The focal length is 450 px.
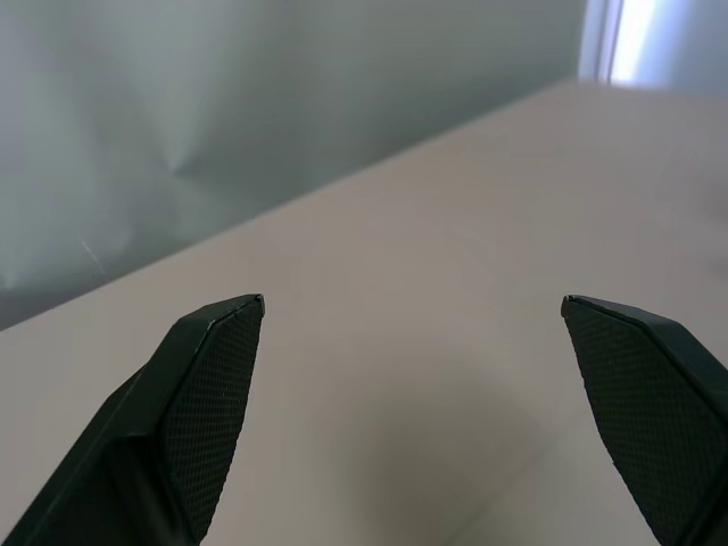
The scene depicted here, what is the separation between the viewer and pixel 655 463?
0.071m

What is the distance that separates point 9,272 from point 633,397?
2.004 ft

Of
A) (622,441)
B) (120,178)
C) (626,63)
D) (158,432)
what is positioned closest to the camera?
(158,432)

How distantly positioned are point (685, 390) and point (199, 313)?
0.080 meters

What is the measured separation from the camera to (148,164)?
1.762ft

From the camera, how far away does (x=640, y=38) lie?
34.30 inches

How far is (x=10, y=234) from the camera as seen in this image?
484 mm

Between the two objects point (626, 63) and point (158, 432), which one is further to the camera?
point (626, 63)

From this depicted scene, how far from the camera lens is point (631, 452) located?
0.254ft

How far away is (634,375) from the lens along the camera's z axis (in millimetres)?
77

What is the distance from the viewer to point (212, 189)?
0.595 meters

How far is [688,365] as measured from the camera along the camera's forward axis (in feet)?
0.216

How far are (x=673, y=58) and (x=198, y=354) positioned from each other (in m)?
1.094

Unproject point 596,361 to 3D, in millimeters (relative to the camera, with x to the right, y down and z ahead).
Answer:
(47, 17, 90)

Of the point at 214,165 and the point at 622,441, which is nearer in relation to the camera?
the point at 622,441

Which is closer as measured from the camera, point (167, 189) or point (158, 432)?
point (158, 432)

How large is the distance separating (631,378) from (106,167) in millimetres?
571

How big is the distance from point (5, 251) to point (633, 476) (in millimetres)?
604

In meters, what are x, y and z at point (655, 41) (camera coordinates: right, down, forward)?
(0.566, -0.454, 0.861)

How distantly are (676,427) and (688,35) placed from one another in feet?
3.476

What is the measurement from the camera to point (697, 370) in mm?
65

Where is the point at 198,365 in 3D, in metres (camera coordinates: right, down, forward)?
(-0.025, 0.014, 0.068)

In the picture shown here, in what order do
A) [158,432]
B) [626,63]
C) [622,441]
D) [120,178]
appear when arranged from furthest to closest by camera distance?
1. [626,63]
2. [120,178]
3. [622,441]
4. [158,432]
